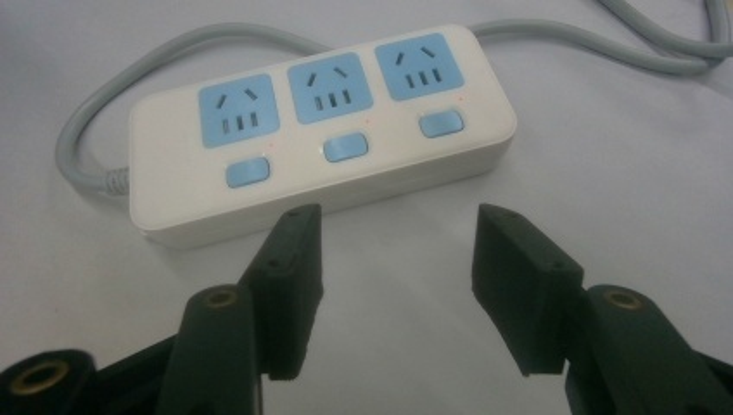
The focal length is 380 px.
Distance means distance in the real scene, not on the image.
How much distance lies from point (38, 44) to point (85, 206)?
0.12m

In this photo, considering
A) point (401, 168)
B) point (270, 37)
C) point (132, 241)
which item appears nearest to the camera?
point (401, 168)

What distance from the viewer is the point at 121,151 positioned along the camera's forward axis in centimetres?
19.5

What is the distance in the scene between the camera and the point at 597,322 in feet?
0.21

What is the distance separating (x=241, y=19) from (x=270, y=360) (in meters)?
0.22

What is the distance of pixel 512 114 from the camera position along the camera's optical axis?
0.16m

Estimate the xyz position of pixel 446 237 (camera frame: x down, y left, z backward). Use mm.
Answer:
(13, -37, -170)

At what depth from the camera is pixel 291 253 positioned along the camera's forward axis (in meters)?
0.08

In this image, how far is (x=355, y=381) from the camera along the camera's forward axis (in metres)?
0.15

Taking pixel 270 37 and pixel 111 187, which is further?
pixel 270 37

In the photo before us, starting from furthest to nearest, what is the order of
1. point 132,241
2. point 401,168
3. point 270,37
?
point 270,37 → point 132,241 → point 401,168

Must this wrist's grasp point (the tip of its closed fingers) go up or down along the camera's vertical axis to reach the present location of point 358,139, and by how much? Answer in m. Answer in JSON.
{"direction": "up", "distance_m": 0.037}

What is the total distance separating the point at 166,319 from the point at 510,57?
217 millimetres

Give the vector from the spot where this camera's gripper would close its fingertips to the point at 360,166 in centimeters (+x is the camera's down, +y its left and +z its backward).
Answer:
(-2.5, 1.1, -4.0)

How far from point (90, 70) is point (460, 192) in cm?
22.2

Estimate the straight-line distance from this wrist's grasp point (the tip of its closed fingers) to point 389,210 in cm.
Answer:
6.4

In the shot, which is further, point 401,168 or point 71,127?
point 71,127

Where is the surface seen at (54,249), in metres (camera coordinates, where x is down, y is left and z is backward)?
(0.019, 0.147, -0.176)

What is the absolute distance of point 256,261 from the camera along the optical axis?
76 mm

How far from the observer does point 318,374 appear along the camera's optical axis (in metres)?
0.15

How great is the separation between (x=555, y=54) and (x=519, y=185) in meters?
0.09

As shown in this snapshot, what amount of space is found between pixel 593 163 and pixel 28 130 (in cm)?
29.6

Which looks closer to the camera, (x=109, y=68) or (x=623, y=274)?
(x=623, y=274)

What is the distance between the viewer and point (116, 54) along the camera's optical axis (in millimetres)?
221

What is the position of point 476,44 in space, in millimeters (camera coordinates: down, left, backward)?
(-77, -52, -175)

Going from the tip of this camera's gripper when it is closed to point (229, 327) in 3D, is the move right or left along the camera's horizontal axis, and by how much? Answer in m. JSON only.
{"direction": "left", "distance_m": 0.032}

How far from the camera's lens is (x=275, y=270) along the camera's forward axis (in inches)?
2.88
